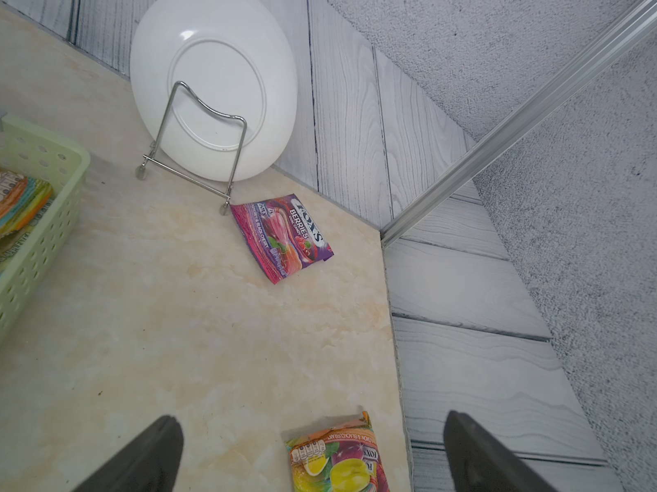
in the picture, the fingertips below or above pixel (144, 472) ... above
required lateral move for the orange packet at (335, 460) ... right
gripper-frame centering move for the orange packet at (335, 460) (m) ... right 0.021, then down 0.234
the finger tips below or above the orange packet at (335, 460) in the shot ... above
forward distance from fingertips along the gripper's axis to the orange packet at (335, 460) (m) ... 0.121
